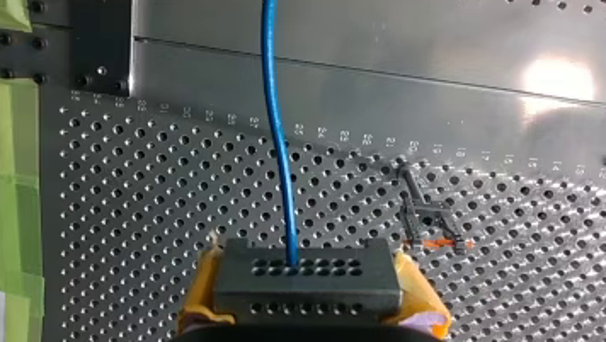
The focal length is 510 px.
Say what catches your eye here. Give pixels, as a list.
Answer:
- dark grey connector (308, 290)
- cable (278, 147)

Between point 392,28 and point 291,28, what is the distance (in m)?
0.08

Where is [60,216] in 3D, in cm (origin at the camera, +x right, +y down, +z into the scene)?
(-23.0, 4.4, 48.6)

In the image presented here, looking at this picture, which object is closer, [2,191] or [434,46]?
[434,46]

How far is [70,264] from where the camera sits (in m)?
0.50

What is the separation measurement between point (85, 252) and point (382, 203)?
28.8cm

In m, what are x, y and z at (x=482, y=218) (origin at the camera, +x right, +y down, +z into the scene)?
(0.159, 0.042, 0.455)

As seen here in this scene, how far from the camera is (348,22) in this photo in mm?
421

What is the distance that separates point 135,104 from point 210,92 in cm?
6.8

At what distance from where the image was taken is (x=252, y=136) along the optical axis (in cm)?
45.1

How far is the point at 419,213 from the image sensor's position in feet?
1.12

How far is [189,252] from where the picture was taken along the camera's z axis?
0.49 meters

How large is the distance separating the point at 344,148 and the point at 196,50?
15.1 cm

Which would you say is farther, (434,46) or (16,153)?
(16,153)

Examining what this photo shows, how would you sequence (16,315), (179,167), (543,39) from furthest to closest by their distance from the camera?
(16,315)
(179,167)
(543,39)

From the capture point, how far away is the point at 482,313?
18.72 inches

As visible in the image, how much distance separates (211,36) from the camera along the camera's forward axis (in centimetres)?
43.3

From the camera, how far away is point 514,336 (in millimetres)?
479
